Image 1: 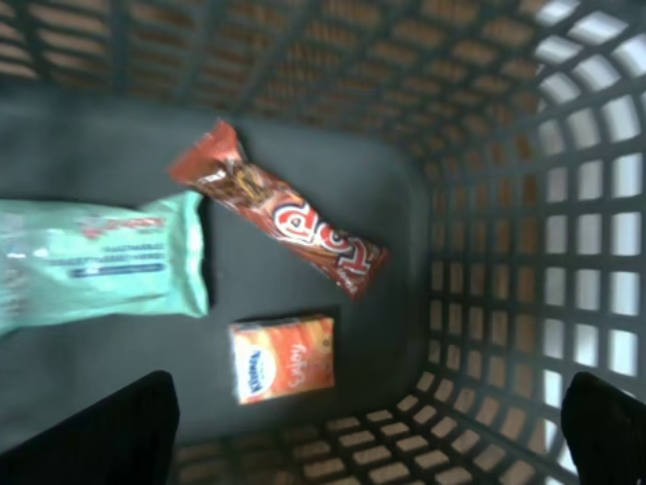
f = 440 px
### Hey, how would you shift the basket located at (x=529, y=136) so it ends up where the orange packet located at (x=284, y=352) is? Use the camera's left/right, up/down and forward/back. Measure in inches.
6.5 inches left, 5.8 inches down, 0.9 inches forward

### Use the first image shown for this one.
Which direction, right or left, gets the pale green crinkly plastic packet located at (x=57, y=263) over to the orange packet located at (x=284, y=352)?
right

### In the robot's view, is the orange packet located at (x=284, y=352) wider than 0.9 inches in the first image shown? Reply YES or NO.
YES

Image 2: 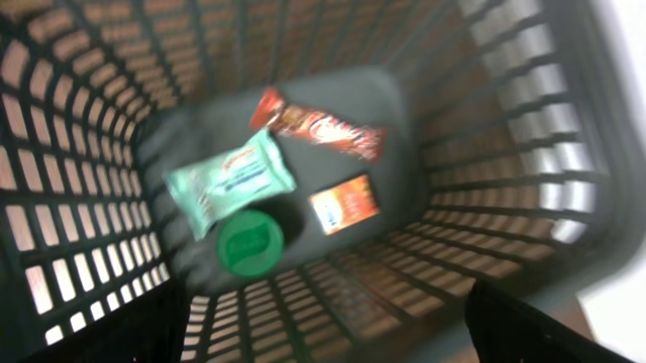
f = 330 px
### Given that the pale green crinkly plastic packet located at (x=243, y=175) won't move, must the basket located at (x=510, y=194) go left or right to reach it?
left

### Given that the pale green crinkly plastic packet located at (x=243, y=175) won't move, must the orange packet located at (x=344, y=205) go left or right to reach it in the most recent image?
left

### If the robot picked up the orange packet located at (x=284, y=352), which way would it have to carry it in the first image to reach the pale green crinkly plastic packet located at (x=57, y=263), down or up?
up

